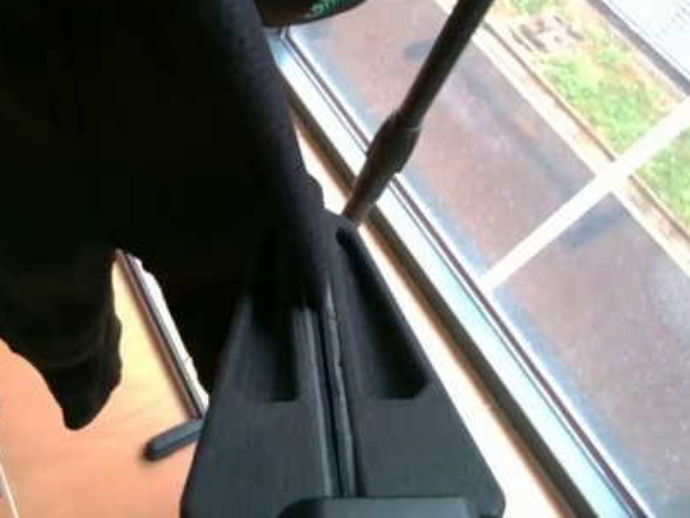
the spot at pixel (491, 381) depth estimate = 49 inches.
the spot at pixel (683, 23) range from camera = 33 inches.
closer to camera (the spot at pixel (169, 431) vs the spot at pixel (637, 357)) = The spot at pixel (169, 431).
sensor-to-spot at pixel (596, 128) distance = 40 inches.
